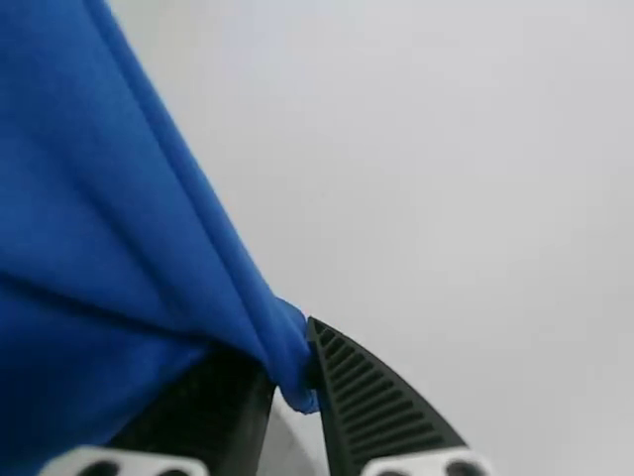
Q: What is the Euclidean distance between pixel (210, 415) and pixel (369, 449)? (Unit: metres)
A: 0.03 meters
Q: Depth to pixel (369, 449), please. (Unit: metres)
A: 0.08 meters
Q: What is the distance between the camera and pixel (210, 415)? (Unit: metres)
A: 0.09 meters
